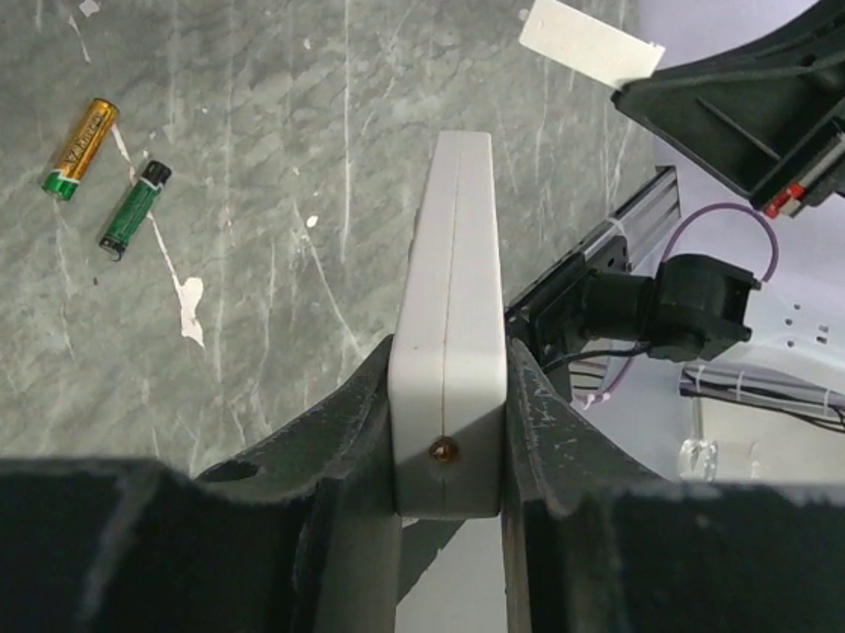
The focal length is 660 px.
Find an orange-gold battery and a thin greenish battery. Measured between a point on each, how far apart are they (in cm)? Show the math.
Orange-gold battery: at (61, 180), depth: about 24.8 cm
Thin greenish battery: at (136, 203), depth: about 27.2 cm
Gap in the image plane: about 1.7 cm
Depth gap = 27.2 - 24.8 = 2.4 cm
Straight-line distance = sqrt(gap in the image plane^2 + depth gap^2) = sqrt(1.7^2 + 2.4^2) = 2.9 cm
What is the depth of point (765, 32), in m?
0.71
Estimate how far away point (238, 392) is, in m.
0.33
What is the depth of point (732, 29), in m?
0.73
